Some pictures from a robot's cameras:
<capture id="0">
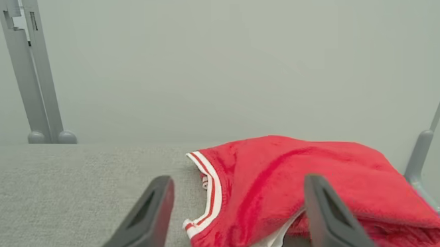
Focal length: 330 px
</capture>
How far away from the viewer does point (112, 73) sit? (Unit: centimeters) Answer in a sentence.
It's roughly 74.9 cm from the lens.

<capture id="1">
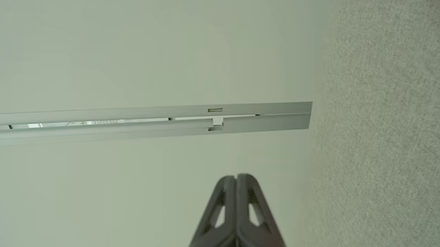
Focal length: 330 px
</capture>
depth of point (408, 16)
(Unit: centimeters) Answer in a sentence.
Its depth is about 21.2 cm.

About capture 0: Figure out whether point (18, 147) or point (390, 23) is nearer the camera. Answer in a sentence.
It's point (18, 147).

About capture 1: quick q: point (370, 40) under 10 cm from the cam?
no

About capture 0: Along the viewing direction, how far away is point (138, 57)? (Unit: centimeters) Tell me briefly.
Around 74.0 cm.

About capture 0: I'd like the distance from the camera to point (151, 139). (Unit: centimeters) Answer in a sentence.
I'd estimate 82.2 cm.

